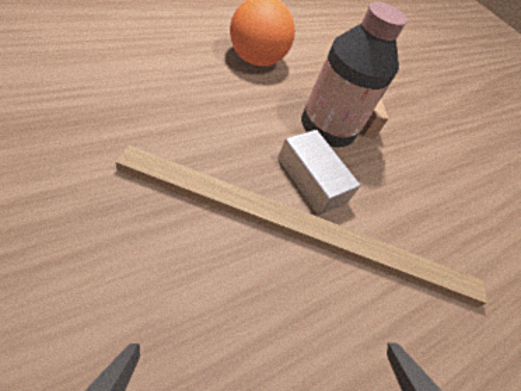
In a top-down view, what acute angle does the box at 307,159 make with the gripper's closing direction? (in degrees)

59°

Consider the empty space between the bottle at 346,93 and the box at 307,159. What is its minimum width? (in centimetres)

1.5 cm

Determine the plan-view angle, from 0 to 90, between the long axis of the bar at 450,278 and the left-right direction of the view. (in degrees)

17°

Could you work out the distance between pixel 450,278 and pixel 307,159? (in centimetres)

13.8 cm

